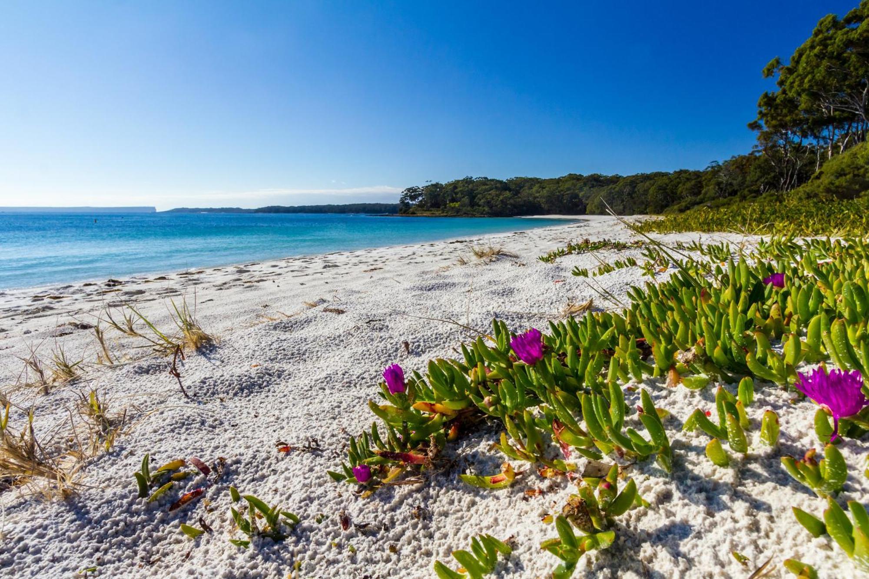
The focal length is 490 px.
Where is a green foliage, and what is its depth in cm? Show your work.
Location: (600, 501)
Edges: (567, 519), (635, 483)
Apparent span = √((635 - 567)² + (519 - 483)²) = 77 px
Physical span ≈ 7.9 cm
Distance = focal length × physical span / apparent span = 490 × 7.9 / 77 = 50.3 cm
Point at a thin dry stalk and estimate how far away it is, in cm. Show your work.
Location: (99, 421)
Edges: (87, 393), (109, 449)
Apparent span = √((109 - 87)² + (449 - 393)²) = 60 px
Physical span ≈ 10.3 cm
Distance = focal length × physical span / apparent span = 490 × 10.3 / 60 = 84.1 cm
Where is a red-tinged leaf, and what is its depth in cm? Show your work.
Location: (403, 456)
Edges: (377, 453), (427, 460)
Apparent span = √((427 - 377)² + (460 - 453)²) = 50 px
Physical span ≈ 7.0 cm
Distance = focal length × physical span / apparent span = 490 × 7.0 / 50 = 68.6 cm
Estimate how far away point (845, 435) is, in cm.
49.5
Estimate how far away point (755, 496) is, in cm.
48.7
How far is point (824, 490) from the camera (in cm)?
45.4
